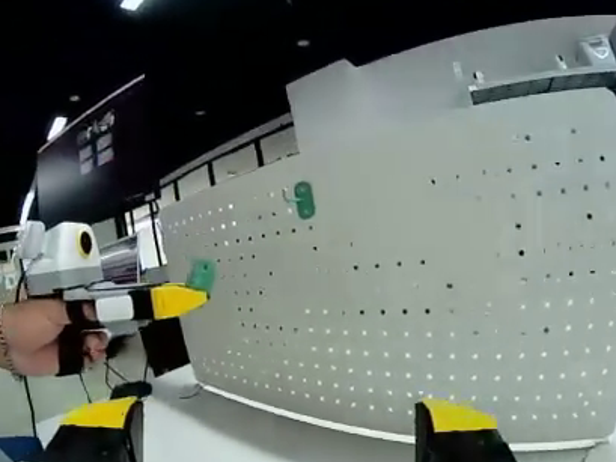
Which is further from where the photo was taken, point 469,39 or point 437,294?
point 469,39

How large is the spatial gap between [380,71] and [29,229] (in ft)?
10.272

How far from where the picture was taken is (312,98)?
9.886ft

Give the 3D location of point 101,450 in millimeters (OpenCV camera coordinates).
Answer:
(-55, 59, 57)

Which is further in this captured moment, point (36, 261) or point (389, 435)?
point (389, 435)

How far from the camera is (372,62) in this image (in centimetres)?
281.5

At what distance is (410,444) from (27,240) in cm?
48.2

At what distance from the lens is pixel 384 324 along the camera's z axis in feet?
1.115

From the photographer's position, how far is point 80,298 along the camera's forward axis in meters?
0.216

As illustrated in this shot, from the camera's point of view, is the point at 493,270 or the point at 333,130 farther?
the point at 333,130

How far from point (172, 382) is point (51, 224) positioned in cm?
70.2

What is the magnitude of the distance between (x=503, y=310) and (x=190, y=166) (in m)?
5.218

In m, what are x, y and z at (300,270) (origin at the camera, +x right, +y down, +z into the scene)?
(-0.009, 0.049, 0.398)

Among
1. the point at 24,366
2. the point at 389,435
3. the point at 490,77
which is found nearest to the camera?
the point at 24,366

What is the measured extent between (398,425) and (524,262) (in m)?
0.246

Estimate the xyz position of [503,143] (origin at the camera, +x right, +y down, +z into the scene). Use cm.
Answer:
(18.5, -8.5, 25.2)

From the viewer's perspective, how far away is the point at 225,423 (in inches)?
16.97

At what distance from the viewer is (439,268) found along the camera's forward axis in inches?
11.88

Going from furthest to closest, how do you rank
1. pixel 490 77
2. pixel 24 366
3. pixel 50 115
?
pixel 50 115, pixel 490 77, pixel 24 366

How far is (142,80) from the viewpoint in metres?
0.696

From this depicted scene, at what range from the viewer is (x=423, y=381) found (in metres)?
0.315

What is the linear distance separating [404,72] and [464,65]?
0.585 metres

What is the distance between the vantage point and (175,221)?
54.7 centimetres
